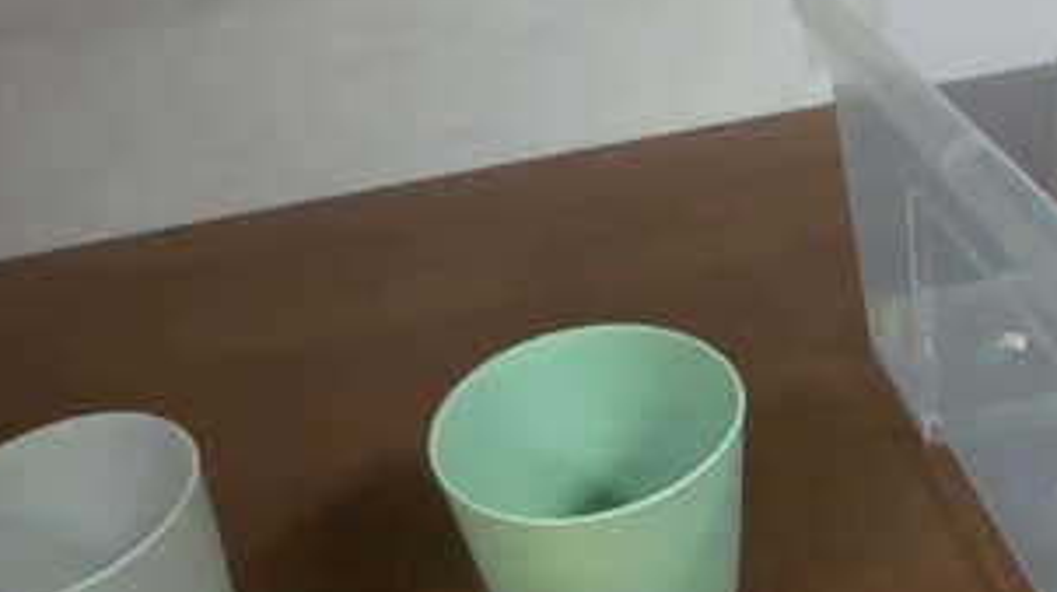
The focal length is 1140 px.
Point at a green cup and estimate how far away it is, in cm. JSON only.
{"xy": [586, 446], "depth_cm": 32.5}
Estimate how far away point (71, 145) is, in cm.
62.0
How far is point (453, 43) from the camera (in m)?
0.600
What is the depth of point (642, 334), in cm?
30.7
